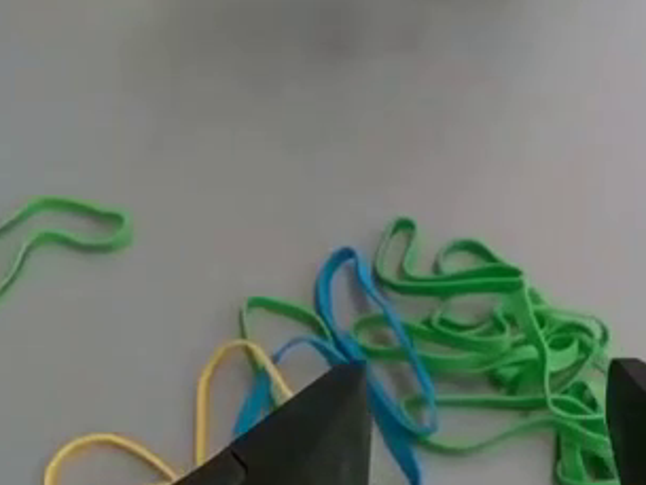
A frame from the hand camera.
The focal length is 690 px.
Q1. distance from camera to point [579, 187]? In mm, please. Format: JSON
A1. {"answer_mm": 302}

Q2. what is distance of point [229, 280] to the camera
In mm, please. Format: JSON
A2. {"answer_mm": 270}

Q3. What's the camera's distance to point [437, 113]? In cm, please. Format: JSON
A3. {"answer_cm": 33.2}

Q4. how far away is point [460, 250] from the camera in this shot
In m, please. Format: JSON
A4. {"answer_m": 0.278}

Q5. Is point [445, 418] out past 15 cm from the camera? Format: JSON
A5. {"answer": true}

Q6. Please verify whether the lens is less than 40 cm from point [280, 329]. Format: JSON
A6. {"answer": true}

